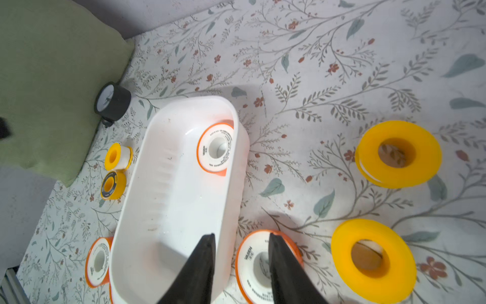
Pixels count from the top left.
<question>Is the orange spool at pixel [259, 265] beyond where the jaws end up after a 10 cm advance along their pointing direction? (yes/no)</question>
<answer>no</answer>
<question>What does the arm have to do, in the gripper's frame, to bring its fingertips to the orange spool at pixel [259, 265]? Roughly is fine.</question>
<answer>Move the gripper 2 cm to the right, 12 cm down and 6 cm forward.</answer>
